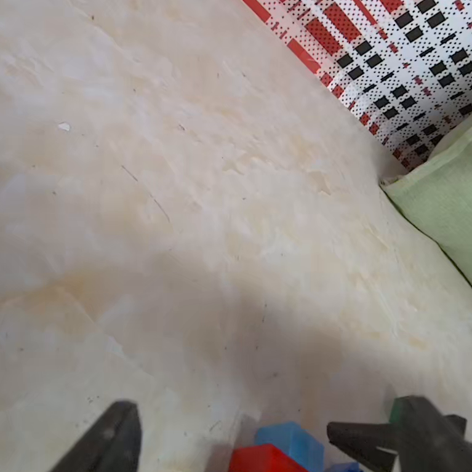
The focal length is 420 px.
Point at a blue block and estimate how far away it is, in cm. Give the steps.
Pixel: (288, 437)
Endpoints: (264, 427), (323, 459)
Apparent size = sqrt((323 - 264)^2 + (459 - 427)^2) = 67 px
True size: about 4.1 cm
Distance from the camera = focal length * true size / apparent size = 420 * 4.1 / 67 = 25.7 cm
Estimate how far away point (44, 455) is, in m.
0.180
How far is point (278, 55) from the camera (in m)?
0.544
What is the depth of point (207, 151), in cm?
35.1
